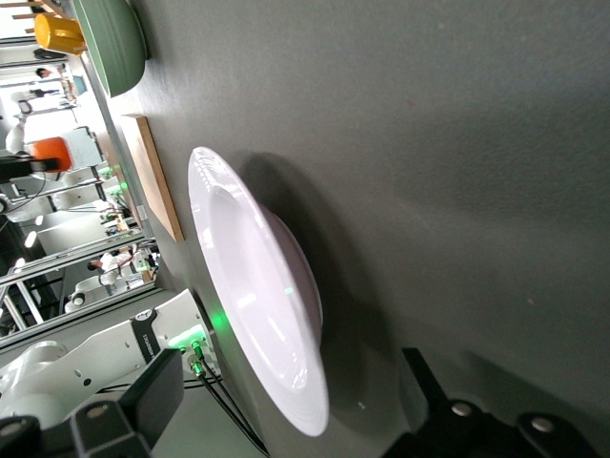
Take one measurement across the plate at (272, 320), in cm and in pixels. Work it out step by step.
True span ≈ 17.8 cm
Opposite edges: (208, 149), (324, 428)
Apparent span = √((324 - 208)² + (428 - 149)²) = 302 px
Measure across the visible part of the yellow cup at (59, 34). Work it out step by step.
True span ≈ 6.7 cm
Opposite edges: (57, 50), (63, 18)
Apparent span = √((63 - 57)² + (50 - 18)²) = 33 px
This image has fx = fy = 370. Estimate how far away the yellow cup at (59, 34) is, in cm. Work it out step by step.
Distance from the camera = focal length × true span / apparent span = 370 × 6.7 / 33 = 75.1 cm
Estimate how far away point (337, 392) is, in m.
0.28
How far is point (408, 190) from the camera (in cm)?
14.1
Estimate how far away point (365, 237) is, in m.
0.18
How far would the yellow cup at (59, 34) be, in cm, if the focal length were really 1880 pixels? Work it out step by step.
Distance from the camera = focal length × true span / apparent span = 1880 × 6.7 / 33 = 381.7 cm
